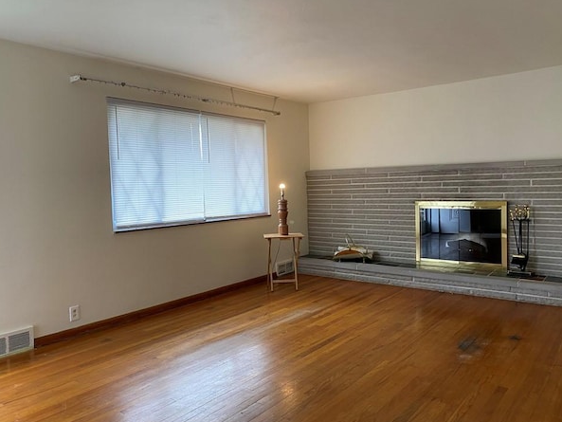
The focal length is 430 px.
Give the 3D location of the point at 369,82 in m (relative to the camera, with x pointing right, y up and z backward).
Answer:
(0.98, 1.43, -4.78)

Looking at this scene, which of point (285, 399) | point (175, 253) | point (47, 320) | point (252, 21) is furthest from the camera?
point (175, 253)

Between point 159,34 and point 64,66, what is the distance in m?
0.98

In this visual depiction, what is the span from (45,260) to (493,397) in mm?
3253

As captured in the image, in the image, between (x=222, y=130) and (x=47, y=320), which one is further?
(x=222, y=130)

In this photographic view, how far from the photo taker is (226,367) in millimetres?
2904

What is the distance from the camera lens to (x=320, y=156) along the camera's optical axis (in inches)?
239

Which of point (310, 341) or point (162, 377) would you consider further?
point (310, 341)

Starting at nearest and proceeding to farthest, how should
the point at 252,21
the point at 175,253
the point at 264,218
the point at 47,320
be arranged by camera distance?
the point at 252,21 < the point at 47,320 < the point at 175,253 < the point at 264,218

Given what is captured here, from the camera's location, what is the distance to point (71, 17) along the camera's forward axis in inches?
109

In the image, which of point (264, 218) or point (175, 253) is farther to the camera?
point (264, 218)

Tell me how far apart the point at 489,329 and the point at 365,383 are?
56.8 inches

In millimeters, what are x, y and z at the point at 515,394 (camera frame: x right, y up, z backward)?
(1297, -1019, -2386)

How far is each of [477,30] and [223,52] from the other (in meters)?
1.98

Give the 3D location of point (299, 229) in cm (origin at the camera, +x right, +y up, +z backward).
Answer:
(25, -26, -604)

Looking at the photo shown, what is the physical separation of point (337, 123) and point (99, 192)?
3.31 meters

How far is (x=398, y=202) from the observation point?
536 centimetres

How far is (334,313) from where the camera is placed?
402 centimetres

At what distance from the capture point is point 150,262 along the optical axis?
414 cm

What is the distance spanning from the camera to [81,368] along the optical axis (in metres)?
2.98

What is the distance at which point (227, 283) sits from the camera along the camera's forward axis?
4.94 meters

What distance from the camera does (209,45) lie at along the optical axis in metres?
3.40

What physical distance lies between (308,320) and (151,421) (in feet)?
6.05
